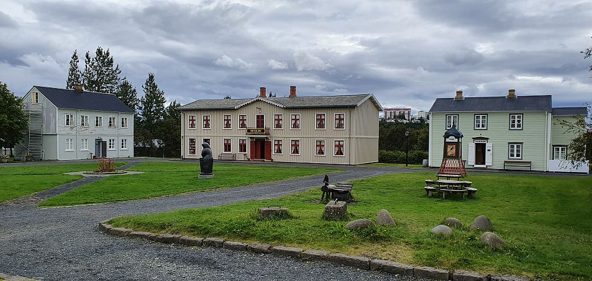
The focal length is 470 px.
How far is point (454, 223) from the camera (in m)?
9.828
